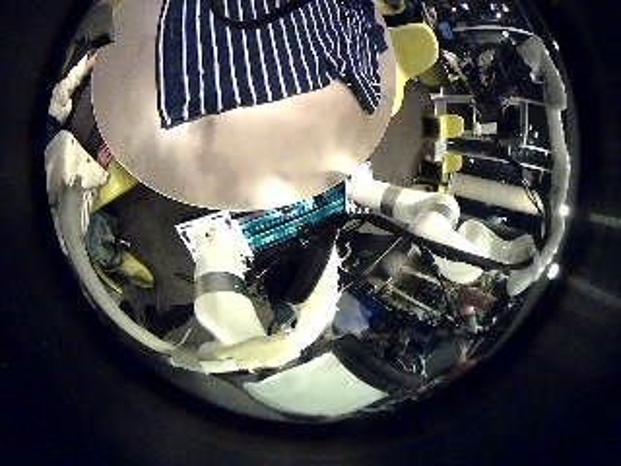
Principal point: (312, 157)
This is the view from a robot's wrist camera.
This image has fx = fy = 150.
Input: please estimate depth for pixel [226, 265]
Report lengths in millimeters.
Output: 198 millimeters
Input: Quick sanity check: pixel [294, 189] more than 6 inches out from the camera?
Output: Yes
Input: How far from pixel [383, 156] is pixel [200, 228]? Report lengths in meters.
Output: 1.899 meters
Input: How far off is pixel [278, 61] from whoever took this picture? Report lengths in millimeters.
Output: 241 millimeters
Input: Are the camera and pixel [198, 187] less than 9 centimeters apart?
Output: No
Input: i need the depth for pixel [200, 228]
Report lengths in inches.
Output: 9.6 inches
